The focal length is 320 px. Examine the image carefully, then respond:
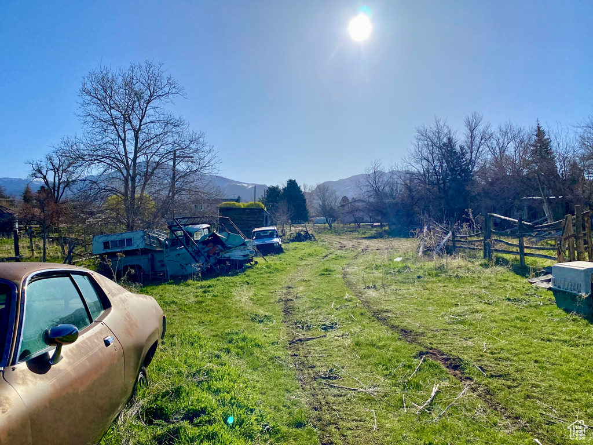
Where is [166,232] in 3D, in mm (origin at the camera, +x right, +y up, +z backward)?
(-6007, -468, -14633)

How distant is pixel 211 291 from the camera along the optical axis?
32.6 feet

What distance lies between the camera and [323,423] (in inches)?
133

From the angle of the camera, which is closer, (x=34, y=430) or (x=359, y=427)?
(x=34, y=430)

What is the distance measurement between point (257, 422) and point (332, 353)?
6.78ft

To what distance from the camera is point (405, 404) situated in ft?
11.9

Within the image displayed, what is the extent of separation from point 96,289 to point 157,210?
12.7 metres

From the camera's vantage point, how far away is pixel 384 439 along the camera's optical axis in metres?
3.08

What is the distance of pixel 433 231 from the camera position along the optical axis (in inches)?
701

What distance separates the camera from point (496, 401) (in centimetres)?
358

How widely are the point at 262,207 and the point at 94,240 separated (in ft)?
52.3

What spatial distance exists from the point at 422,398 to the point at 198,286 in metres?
8.27

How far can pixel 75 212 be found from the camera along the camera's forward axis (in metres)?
14.0

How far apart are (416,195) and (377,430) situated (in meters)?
37.3

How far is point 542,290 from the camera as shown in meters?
7.87

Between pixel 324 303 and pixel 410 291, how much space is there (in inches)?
101

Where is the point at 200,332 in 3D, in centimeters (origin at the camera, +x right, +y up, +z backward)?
(-186, -214, -616)

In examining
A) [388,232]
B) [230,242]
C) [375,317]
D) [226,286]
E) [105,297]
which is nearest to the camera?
[105,297]

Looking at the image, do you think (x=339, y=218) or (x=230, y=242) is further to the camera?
(x=339, y=218)

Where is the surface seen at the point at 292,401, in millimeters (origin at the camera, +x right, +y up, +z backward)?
(-45, -2139, -3791)

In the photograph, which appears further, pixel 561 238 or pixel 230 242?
pixel 230 242

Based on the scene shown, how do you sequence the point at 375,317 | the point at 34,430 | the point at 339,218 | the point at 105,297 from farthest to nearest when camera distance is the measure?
the point at 339,218 → the point at 375,317 → the point at 105,297 → the point at 34,430

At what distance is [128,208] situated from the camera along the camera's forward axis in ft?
47.3
